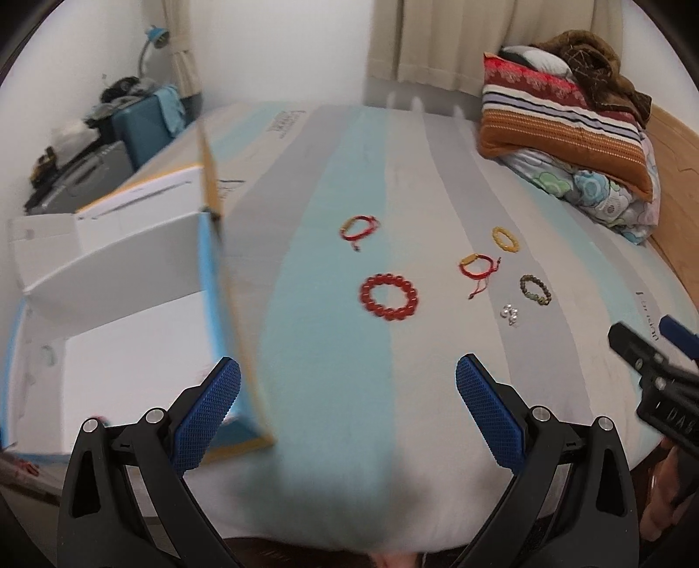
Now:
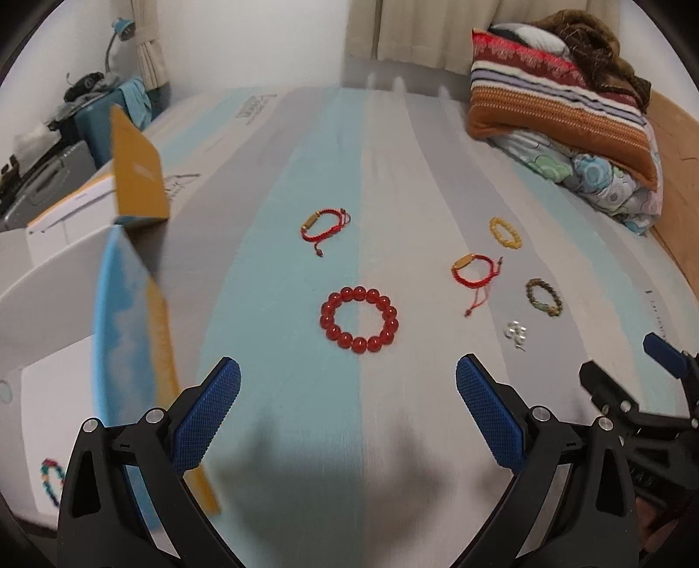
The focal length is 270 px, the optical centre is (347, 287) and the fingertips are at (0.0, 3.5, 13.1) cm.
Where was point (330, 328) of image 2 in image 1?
[367, 301]
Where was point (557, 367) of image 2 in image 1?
[545, 343]
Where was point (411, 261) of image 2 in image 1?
[428, 257]
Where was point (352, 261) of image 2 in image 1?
[382, 256]
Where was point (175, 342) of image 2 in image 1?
[240, 310]
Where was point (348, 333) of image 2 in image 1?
[381, 305]
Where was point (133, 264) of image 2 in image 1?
[216, 246]
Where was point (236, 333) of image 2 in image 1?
[294, 304]
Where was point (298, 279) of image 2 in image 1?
[340, 268]
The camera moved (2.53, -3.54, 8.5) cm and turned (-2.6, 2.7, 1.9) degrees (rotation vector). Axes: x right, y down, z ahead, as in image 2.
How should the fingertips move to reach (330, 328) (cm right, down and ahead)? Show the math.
Same point in image 1: (367, 301)
Lens distortion: small
With the camera's turn undone = (367, 301) rotated by (2.6, -2.7, -1.9) degrees = (354, 288)
Shift in y = 288 − 328 = -40 px
Pixels from centre = 288 − 287 = 1 px
Depth = (focal length × move down − pixels from centre × move ahead) / shift = (270 × (-3.54) − 1 × 8.5) / (-40) = (-955.8 − 8.5) / (-40) = -964.3 / (-40) = 24.1 cm
Right of the camera = (x − centre x) × depth / focal length = (330 − 347) × 24.1 / 270 = -1.5 cm
Down from the camera = (y − centre y) × depth / focal length = (328 − 287) × 24.1 / 270 = 3.7 cm
From the fingertips = (right, down, depth) − fingertips = (-1.5, 3.7, 24.1) − (0.0, 3.5, 13.1) = (-1.5, 0.2, 11.0) cm
Would the fingertips close on that exact spot? no
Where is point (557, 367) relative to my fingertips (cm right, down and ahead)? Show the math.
Same point in image 1: (545, 343)
Lens distortion: too large to triangulate
Depth by eye ≈ 22.9 cm
Right of the camera ≈ 24.0 cm
Down from the camera ≈ 9.1 cm
From the fingertips = (right, down, depth) − fingertips = (24.0, 9.1, 22.9) − (0.0, 3.5, 13.1) = (24.0, 5.6, 9.8) cm
Would the fingertips close on that exact spot? no
